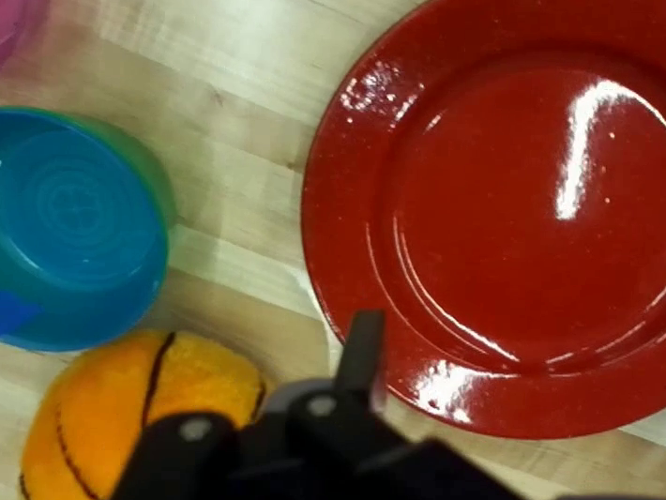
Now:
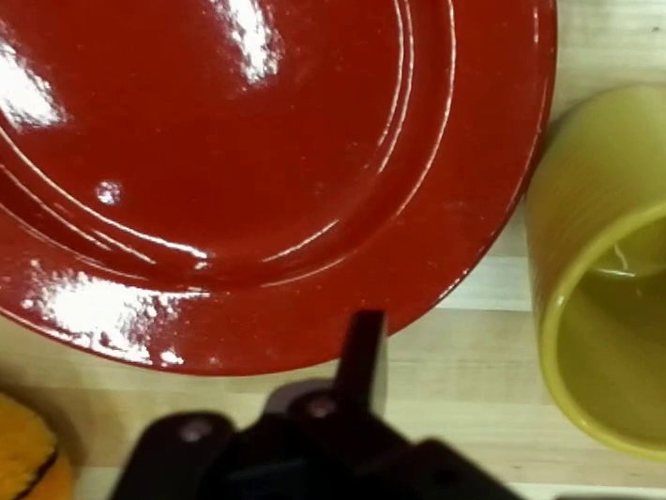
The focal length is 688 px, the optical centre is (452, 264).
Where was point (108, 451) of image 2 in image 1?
hidden
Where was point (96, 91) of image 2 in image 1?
[481, 224]
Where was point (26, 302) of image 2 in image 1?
hidden
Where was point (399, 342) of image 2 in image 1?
[561, 441]
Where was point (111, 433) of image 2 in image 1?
hidden
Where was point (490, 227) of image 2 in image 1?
out of view
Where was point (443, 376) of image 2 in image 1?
[576, 473]
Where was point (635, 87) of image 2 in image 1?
out of view
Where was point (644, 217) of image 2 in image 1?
out of view
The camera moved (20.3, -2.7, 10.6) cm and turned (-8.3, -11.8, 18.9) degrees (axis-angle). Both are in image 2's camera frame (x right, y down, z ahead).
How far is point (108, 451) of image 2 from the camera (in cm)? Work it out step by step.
Match in image 1: hidden, so can't triangulate
Depth by eye ~ 34.6 cm
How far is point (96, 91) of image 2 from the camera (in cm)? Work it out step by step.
Match in image 1: (481, 224)
Lens distortion: small
Corrected for the turn = (481, 224) rotated by (8.3, 11.8, -18.9) degrees = (594, 90)
Shift in x = 594 - 96 = 498 px
Pixels from centre = 594 - 452 = 142 px
Depth = (focal length * move right - pixels from centre * move ahead) / shift = (688 * 20.3 - 142 * 10.6) / 498 = (13966.4 - 1505.2) / 498 = 12461.2 / 498 = 25.0 cm
